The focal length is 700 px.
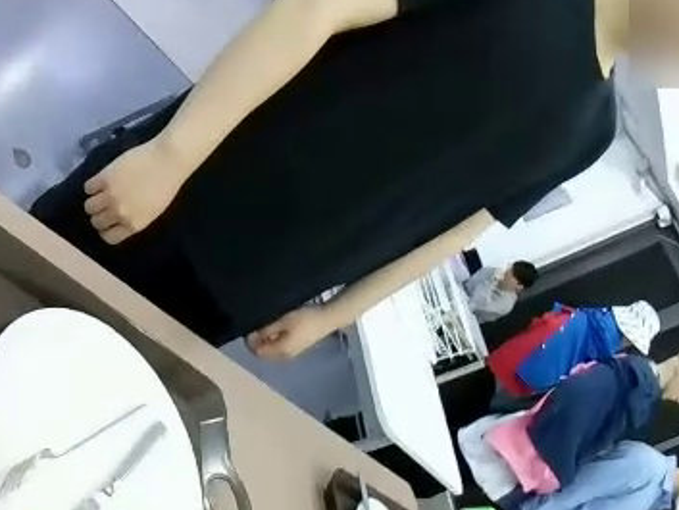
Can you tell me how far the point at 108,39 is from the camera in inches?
113.66

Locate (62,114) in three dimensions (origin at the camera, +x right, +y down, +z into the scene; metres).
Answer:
(-0.959, -0.515, 2.298)

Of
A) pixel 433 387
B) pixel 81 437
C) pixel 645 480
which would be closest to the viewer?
pixel 81 437

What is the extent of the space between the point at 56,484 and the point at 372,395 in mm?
981

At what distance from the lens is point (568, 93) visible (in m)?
0.762

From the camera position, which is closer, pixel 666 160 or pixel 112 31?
pixel 112 31

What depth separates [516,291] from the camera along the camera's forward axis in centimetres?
495.7

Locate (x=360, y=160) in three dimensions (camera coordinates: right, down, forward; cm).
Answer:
(2.4, -10.4, 76.3)

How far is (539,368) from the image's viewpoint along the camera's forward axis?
9.307ft

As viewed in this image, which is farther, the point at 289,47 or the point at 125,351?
the point at 289,47

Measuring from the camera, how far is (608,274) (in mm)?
5151

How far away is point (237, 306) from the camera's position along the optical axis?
861 mm

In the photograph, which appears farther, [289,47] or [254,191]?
[254,191]

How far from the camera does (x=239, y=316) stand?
870mm

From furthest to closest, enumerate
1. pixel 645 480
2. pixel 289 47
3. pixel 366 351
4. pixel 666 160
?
pixel 666 160 → pixel 645 480 → pixel 366 351 → pixel 289 47

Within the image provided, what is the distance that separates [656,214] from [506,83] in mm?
4980

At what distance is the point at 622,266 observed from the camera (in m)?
5.129

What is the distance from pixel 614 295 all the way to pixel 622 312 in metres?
2.192

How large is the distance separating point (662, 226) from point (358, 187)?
4.993 m

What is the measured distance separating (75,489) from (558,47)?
0.652 m

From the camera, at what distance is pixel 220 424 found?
0.715 metres

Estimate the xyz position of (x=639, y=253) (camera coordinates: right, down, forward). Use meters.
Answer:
(2.340, -0.062, 5.113)

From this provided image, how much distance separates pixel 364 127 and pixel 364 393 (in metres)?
0.787
